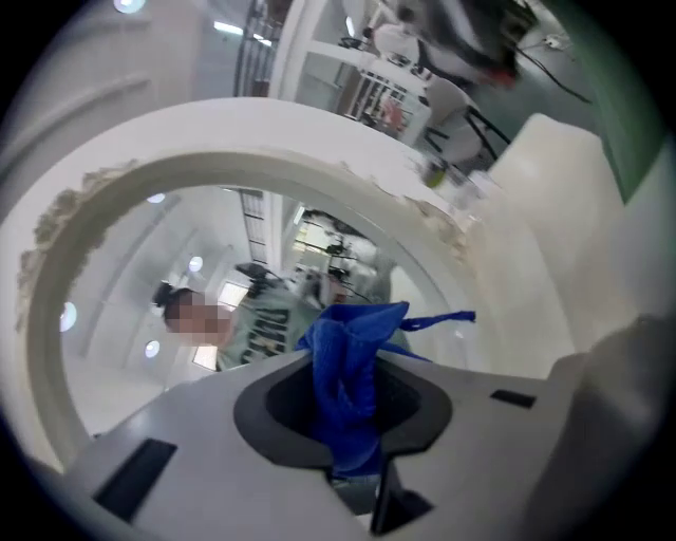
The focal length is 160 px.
Find the depth of the cloth @ (354, 369).
8.0 centimeters
From the camera's point of view, which is nearer: the spot at pixel (385, 362) or the spot at pixel (287, 342)?
the spot at pixel (385, 362)
If I'm looking through this camera, how far away is the spot at pixel (395, 362)?
7.9 centimeters
I'm trying to tell which is farther from the camera, the spot at pixel (222, 151) or the spot at pixel (244, 373).
the spot at pixel (222, 151)
Estimate depth: the spot at pixel (334, 402).
7.0 centimeters
How far does the camera sit from the spot at pixel (394, 384)?
6.6 centimeters
